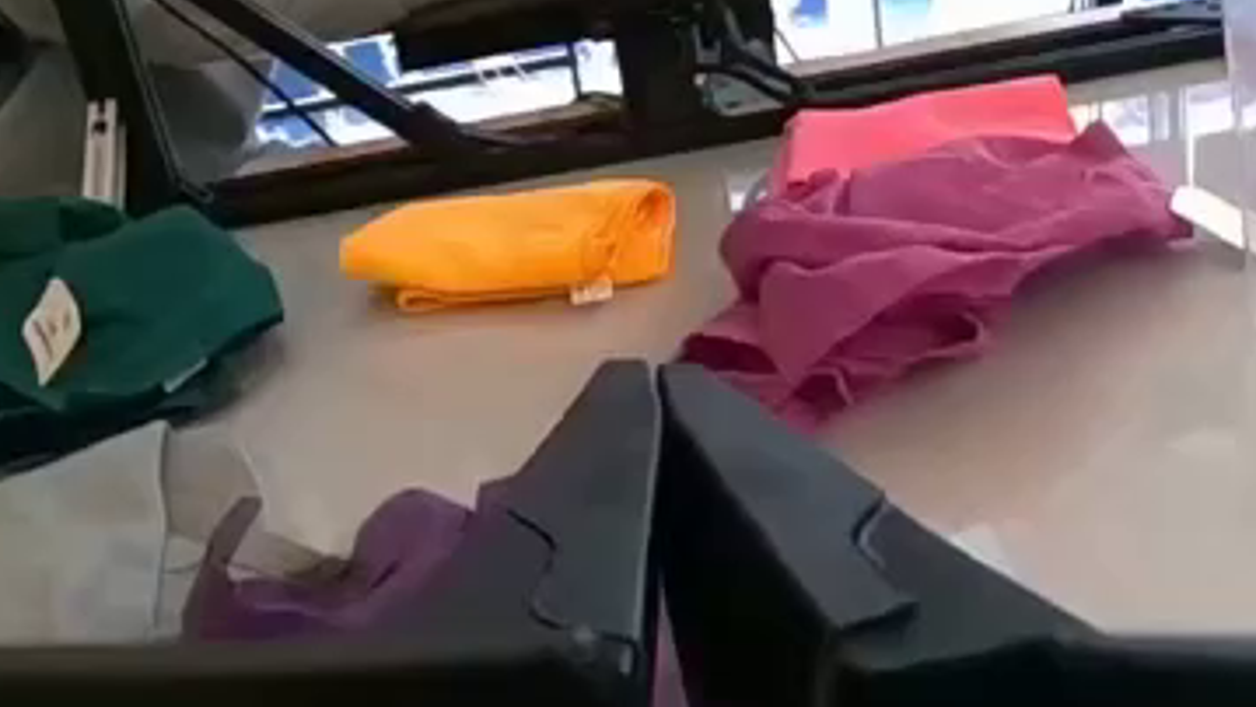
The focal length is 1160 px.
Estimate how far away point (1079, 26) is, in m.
0.80
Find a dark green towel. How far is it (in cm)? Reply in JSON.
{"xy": [173, 292], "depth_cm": 54.2}
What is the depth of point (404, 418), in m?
0.50
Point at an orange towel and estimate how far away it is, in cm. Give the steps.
Pixel: (554, 243)
Edge pixels: (345, 269), (668, 232)
Apparent size = √((668 - 345)² + (269 - 232)²) = 325 px
Real size ≈ 17.0 cm
Depth = focal length × real size / apparent size = 1160 × 17.0 / 325 = 60.7 cm
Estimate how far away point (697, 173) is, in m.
0.71
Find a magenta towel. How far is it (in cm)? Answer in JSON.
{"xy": [879, 260], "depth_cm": 43.9}
